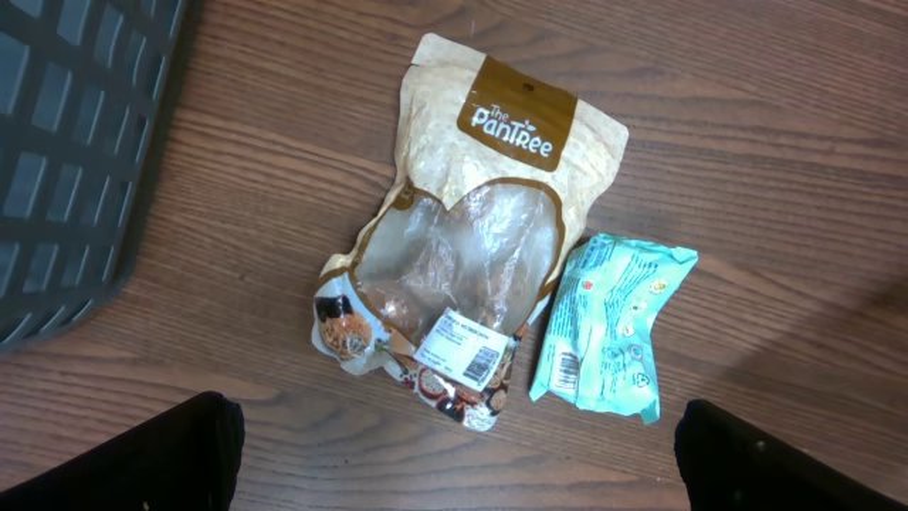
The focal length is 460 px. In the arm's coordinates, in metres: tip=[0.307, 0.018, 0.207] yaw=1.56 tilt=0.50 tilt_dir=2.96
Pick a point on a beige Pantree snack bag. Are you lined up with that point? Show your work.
Beige Pantree snack bag: pixel (430, 300)
Spot straight below the gripper: (424, 323)
Offset right in the picture ~ 0.004 m
Offset up in the picture ~ 0.015 m
Picture right, in the arm's axes = (cos(yaw), sin(yaw)) = (cos(1.56), sin(1.56)) = (0.011, 1.000)
Picture up, in the arm's axes = (-sin(yaw), cos(yaw)) = (-1.000, 0.011)
Move = offset right * picture right + offset up * picture up = 0.004 * (0.011, 1.000) + 0.015 * (-1.000, 0.011) = (-0.015, 0.004) m
New position = tip + move = (0.307, 0.018) + (-0.015, 0.004) = (0.292, 0.022) m
Distance to move = sqrt((-0.015)**2 + 0.004**2) = 0.016 m
Lined up (within 0.02 m)? 0.016 < 0.02, so yes
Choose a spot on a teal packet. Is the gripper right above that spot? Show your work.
Teal packet: pixel (626, 274)
Spot straight below the gripper: (424, 323)
Offset right in the picture ~ 0.125 m
Offset up in the picture ~ 0.031 m
Picture right, in the arm's axes = (cos(yaw), sin(yaw)) = (cos(1.56), sin(1.56)) = (0.011, 1.000)
Picture up, in the arm's axes = (-sin(yaw), cos(yaw)) = (-1.000, 0.011)
Move = offset right * picture right + offset up * picture up = 0.125 * (0.011, 1.000) + 0.031 * (-1.000, 0.011) = (-0.030, 0.125) m
New position = tip + move = (0.307, 0.018) + (-0.030, 0.125) = (0.277, 0.143) m
Distance to move = sqrt((-0.030)**2 + 0.125**2) = 0.129 m
Lined up (within 0.02 m)? 0.129 >= 0.02, so no
